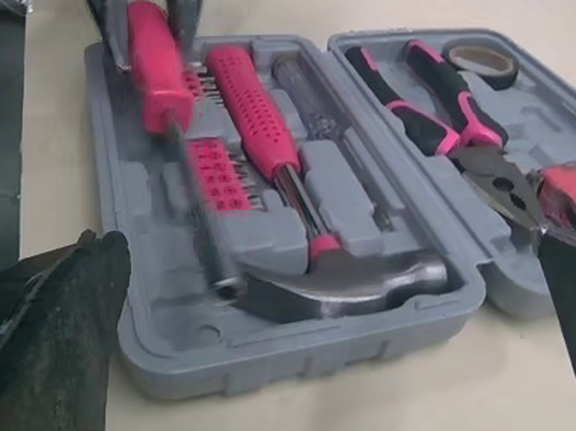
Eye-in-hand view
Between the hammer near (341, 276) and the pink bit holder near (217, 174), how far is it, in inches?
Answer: Approx. 2.6in
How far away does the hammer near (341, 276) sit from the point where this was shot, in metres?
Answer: Approx. 0.206m
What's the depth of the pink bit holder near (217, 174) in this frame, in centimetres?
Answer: Approx. 23.6cm
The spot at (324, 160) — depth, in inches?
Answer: Approx. 10.0in
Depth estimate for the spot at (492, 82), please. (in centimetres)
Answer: Approx. 33.6cm
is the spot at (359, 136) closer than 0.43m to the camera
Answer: Yes
